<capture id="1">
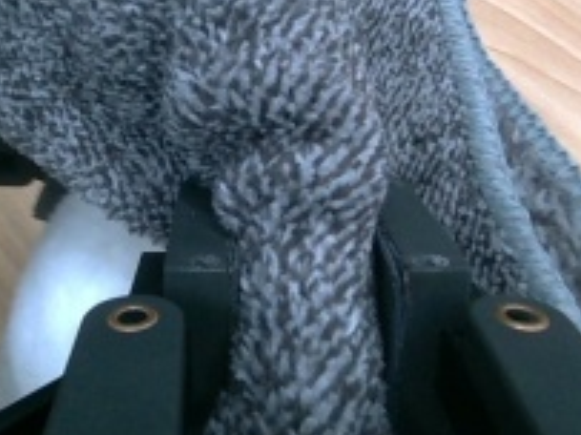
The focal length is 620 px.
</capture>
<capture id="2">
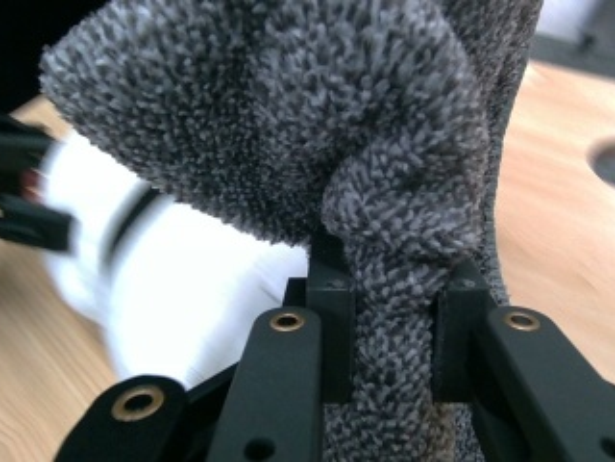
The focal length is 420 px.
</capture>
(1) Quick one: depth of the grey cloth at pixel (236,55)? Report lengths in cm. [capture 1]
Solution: Around 7.8 cm.
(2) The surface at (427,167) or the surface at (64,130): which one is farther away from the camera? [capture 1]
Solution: My answer is the surface at (427,167).
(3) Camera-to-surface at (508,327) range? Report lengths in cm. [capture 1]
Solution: Depth: 7.2 cm.
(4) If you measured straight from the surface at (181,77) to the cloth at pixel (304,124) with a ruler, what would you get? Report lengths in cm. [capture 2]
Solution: roughly 2.1 cm
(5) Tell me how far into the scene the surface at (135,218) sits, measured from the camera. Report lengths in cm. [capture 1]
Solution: Estimated at 9.3 cm.
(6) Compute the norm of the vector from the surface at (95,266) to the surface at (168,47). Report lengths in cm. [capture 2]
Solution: Just about 17.2 cm.
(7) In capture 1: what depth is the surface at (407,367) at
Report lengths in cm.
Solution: 7.9 cm, roughly.
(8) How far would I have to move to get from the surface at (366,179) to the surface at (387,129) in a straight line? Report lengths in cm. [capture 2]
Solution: Roughly 1.0 cm.
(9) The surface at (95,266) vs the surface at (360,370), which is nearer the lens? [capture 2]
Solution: The surface at (360,370) is in front.
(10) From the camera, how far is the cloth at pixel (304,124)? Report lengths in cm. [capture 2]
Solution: The camera is 6.9 cm from the cloth at pixel (304,124).
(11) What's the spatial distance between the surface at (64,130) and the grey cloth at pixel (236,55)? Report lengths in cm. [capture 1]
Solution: They're about 3.1 cm apart.
